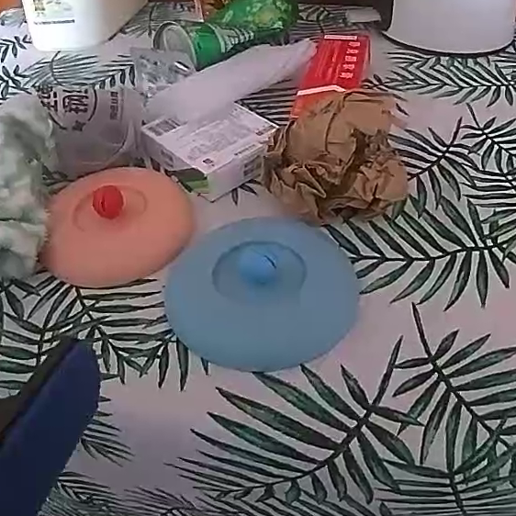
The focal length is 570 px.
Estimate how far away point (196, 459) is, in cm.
23.0
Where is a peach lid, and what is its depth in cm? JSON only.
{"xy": [117, 233], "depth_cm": 29.6}
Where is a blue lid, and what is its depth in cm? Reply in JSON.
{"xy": [262, 291], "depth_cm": 26.5}
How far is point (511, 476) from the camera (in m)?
0.207
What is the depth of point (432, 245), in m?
0.307
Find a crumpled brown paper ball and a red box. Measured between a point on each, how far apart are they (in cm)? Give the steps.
Crumpled brown paper ball: pixel (339, 164), depth ≈ 29.8 cm
Red box: pixel (336, 67), depth ≈ 41.1 cm
Offset across the image ≈ 7.6 cm
Depth offset = 41.1 - 29.8 = 11.3 cm
Total distance = sqrt(offset across the image^2 + depth offset^2) = sqrt(7.6^2 + 11.3^2) = 13.6 cm
